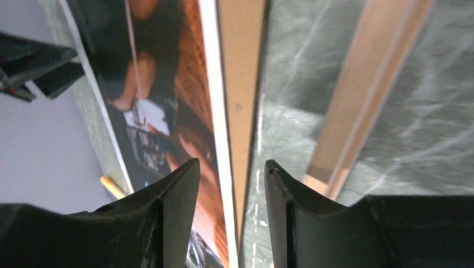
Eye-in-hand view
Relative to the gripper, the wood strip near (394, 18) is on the right.
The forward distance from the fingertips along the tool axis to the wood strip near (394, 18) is 2.5 cm.
